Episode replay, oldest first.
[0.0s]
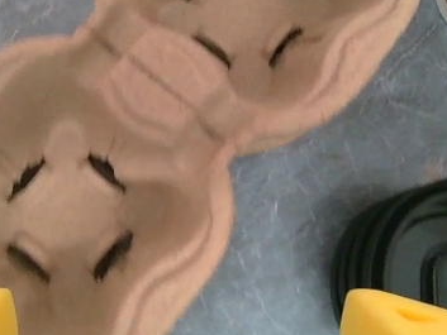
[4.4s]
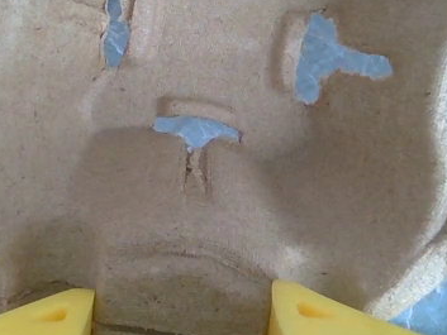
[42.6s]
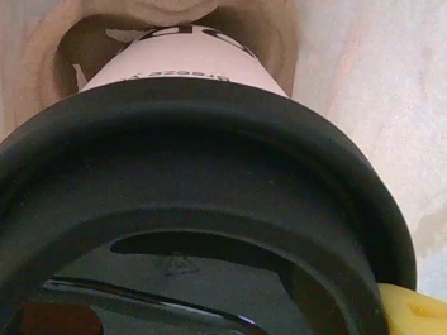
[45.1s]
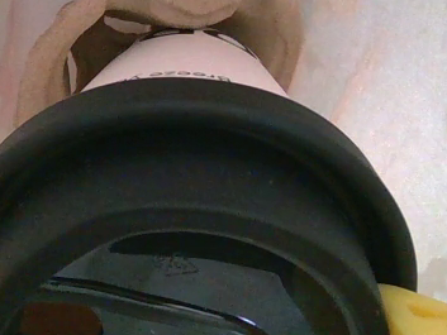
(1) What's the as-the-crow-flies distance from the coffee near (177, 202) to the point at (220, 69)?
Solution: 46 mm
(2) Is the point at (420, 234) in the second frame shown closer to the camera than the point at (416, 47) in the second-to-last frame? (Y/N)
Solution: Y
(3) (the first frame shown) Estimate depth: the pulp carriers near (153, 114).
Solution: 164 mm
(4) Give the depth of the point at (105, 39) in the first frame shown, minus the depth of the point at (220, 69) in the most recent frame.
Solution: 66 mm
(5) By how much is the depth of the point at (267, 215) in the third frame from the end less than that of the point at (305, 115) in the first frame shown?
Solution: 69 mm
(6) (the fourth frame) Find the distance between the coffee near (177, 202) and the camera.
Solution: 66 mm
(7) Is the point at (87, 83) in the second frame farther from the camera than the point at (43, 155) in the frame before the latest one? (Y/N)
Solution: Y
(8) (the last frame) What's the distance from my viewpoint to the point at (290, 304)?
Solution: 80 mm
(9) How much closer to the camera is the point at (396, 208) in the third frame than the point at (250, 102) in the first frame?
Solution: 91 mm
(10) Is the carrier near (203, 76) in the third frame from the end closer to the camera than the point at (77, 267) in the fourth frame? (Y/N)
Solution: N
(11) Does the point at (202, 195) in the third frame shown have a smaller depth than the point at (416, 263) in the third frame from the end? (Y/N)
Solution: Y
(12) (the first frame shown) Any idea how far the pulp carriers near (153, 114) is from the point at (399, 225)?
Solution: 109 mm
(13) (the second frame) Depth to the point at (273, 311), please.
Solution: 85 mm
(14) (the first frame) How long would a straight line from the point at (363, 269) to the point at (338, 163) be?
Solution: 72 mm
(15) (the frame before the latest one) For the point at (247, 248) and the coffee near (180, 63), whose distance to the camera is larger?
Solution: The coffee near (180, 63)
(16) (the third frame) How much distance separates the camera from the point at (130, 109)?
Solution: 75 mm
